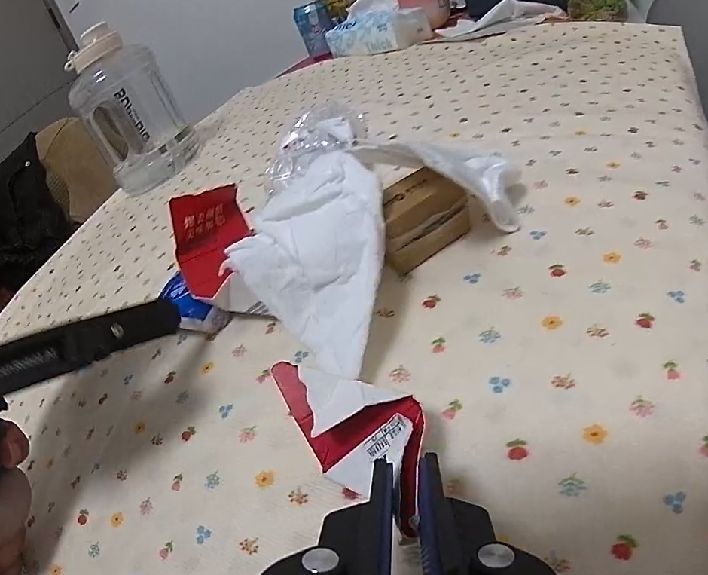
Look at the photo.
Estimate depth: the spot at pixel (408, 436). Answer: The camera is 5.2in from the spot at pixel (408, 436).
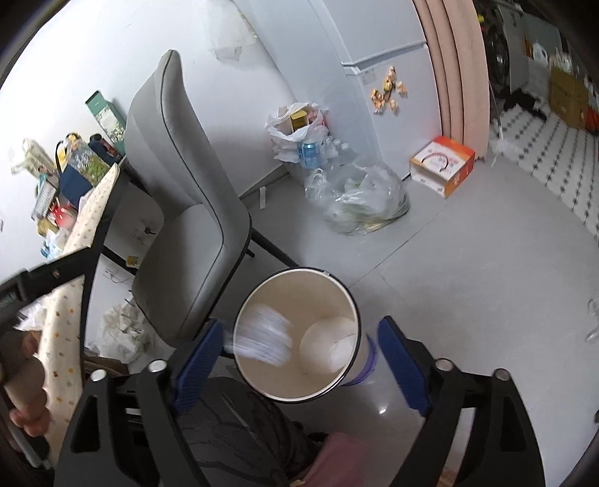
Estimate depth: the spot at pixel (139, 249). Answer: The camera is 44.8in from the spot at pixel (139, 249).
